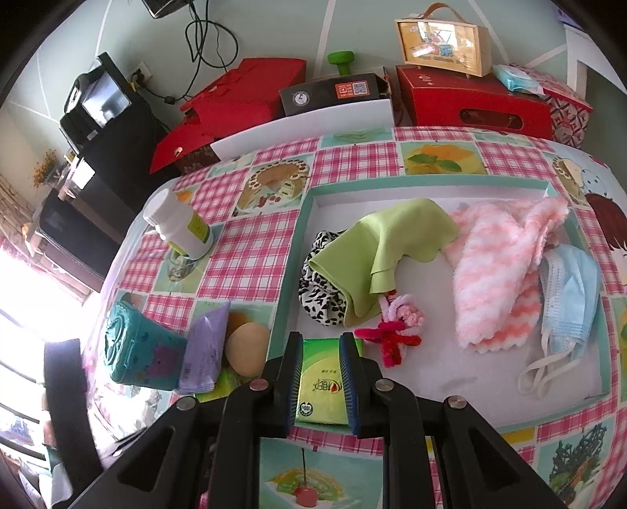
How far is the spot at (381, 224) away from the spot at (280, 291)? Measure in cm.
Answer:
9.8 cm
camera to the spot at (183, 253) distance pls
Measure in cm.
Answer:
29.4 cm
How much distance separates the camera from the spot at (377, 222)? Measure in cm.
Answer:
18.1 cm
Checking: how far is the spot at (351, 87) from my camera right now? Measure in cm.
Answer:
33.0 cm
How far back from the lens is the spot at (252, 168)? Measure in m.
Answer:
0.378 m
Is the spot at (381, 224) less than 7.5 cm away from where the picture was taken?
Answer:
No
